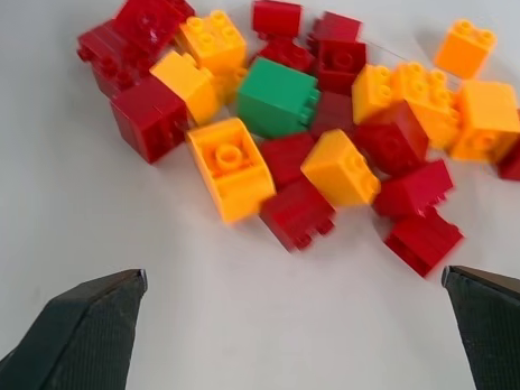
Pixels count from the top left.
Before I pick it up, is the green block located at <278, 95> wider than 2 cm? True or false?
True.
